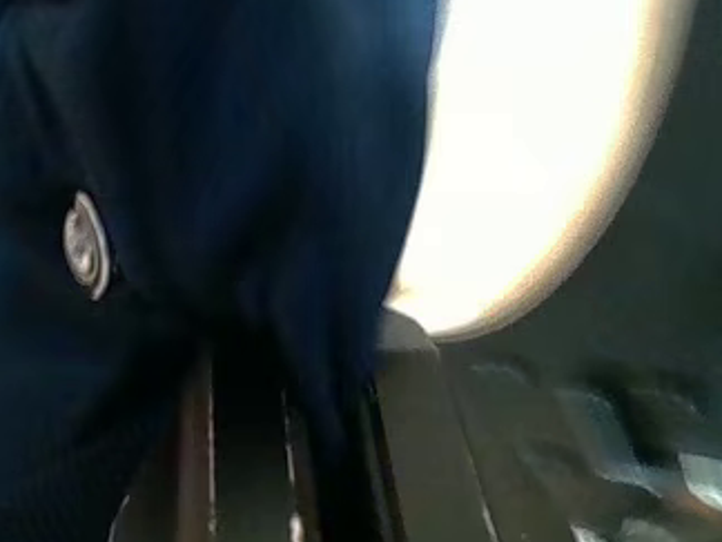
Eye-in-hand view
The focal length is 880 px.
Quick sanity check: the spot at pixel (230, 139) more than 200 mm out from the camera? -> No
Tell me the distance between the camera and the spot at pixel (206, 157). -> 92 mm
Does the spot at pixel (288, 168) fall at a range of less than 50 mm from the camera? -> No
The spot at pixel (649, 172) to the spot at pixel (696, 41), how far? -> 33 mm
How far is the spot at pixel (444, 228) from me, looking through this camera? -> 262 mm
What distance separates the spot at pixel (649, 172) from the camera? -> 222 mm
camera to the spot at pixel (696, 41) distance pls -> 202 mm
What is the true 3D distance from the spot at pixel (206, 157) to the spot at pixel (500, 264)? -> 172 mm
